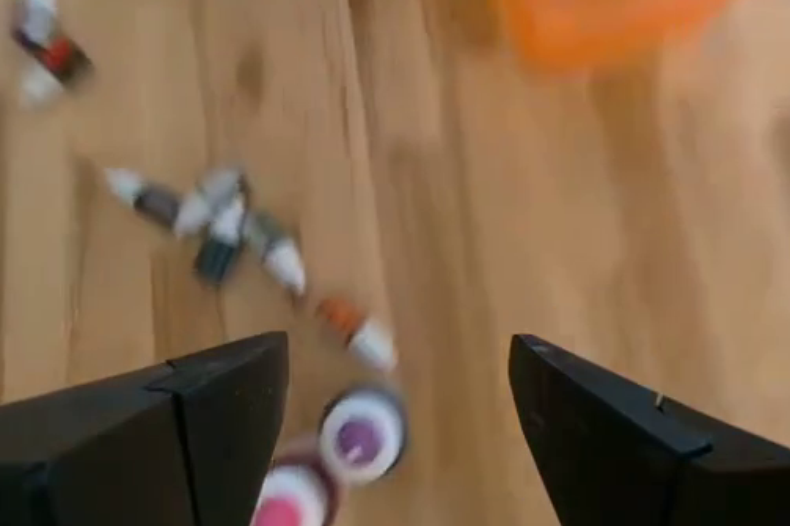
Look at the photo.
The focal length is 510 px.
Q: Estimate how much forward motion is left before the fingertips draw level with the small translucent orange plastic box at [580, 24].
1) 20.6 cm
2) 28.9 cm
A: 1
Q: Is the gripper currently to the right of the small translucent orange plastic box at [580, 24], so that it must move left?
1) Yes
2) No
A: 2
